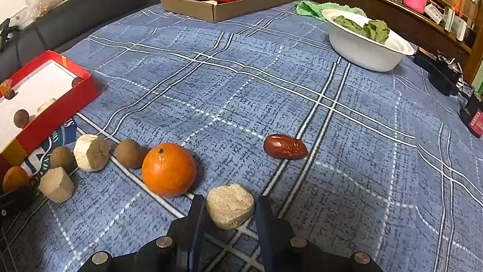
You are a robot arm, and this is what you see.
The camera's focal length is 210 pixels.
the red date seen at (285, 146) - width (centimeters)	1.7
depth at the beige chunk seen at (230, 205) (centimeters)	11.5
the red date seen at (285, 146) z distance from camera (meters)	0.146
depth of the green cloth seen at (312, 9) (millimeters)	370
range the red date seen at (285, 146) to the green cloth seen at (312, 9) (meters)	0.406
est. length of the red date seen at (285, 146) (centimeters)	3.2
